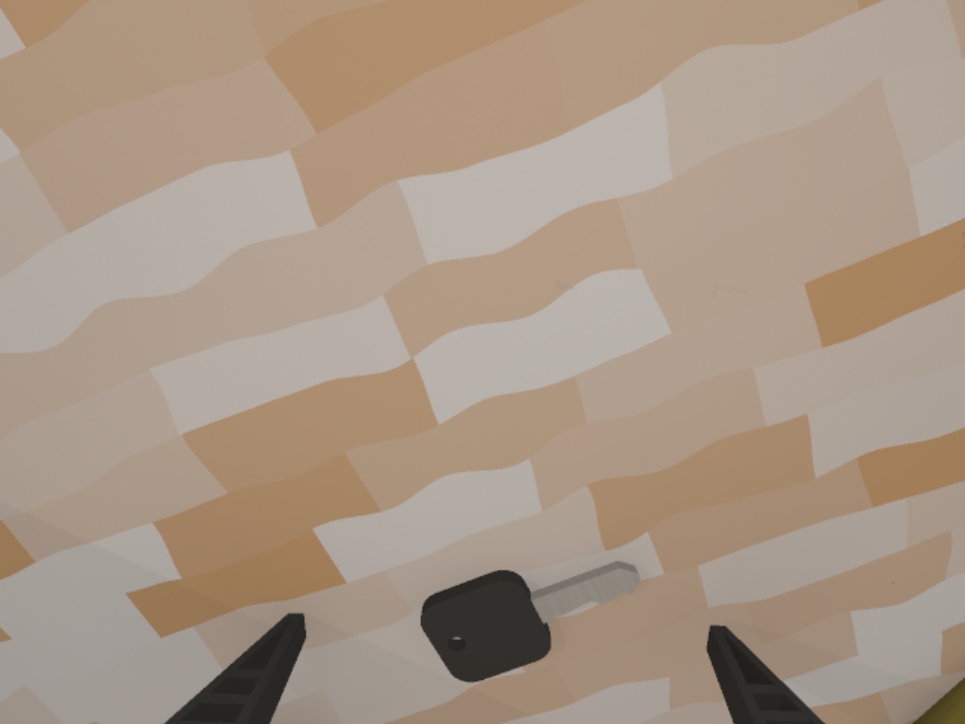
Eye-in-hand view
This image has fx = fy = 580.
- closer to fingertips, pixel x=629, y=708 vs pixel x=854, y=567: pixel x=629, y=708
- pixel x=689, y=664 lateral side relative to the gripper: right
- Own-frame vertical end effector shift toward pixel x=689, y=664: down
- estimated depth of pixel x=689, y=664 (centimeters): 13
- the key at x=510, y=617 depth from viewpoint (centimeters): 12
